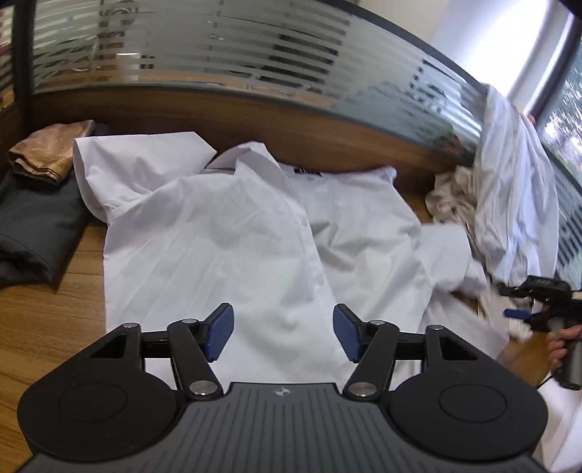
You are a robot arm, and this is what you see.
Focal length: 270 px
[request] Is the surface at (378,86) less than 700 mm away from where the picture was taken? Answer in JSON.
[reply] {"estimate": true}
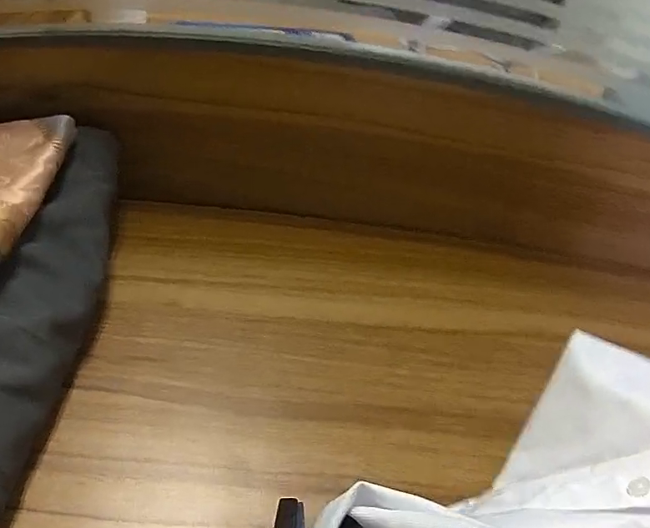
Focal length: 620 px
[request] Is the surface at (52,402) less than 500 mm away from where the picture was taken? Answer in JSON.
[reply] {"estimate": true}
